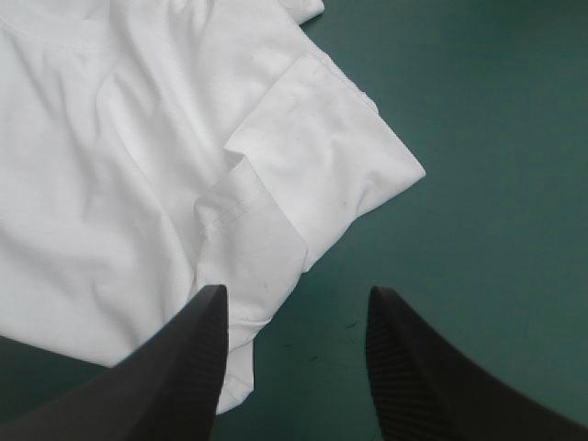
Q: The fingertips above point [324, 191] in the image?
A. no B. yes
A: A. no
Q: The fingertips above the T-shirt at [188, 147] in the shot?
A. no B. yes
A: A. no
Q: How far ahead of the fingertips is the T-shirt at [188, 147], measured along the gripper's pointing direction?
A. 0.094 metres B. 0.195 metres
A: B. 0.195 metres
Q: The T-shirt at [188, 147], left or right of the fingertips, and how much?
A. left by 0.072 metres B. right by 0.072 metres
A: A. left by 0.072 metres
